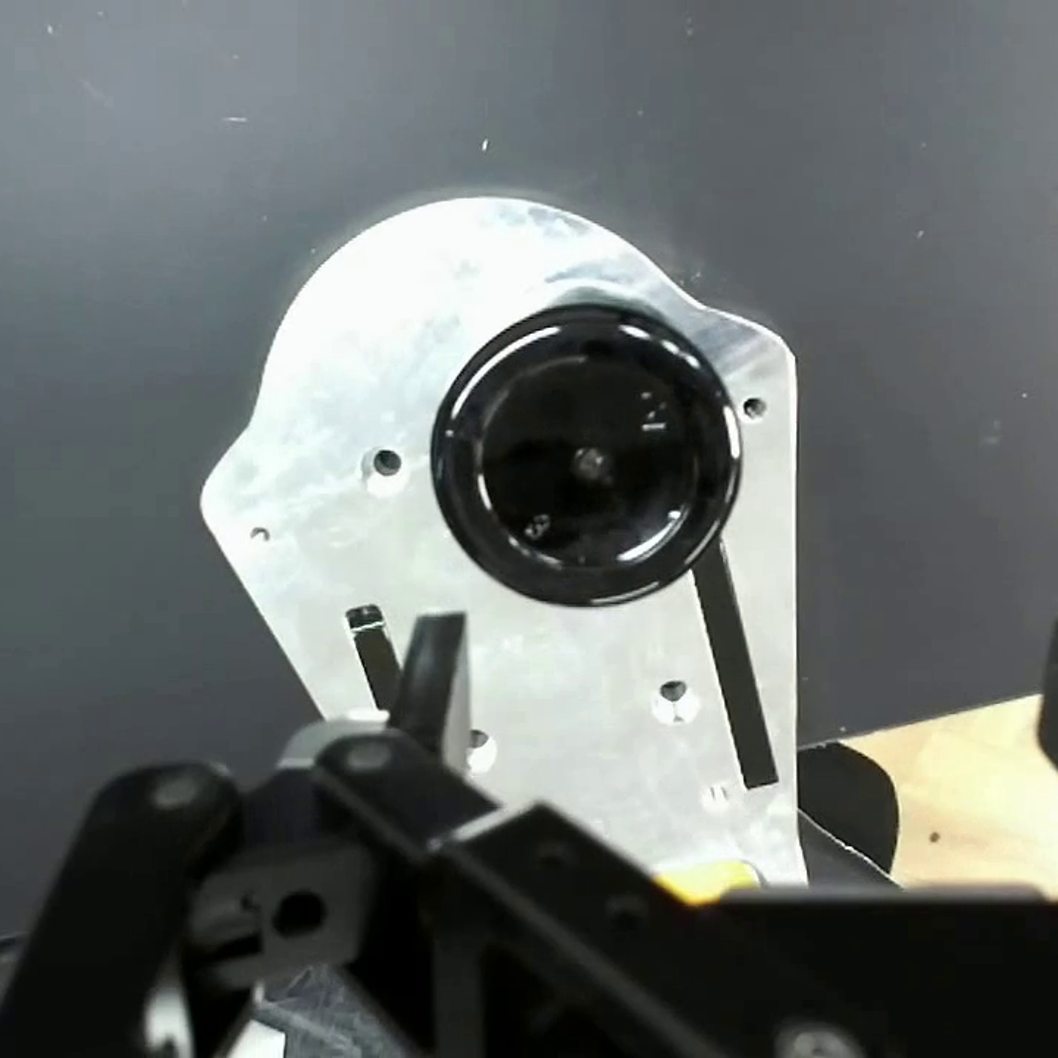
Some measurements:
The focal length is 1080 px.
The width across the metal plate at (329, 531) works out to 19.3 cm.
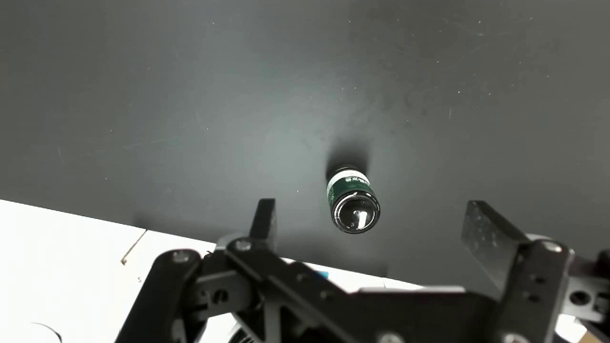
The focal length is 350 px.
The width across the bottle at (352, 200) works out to 5.7 cm.
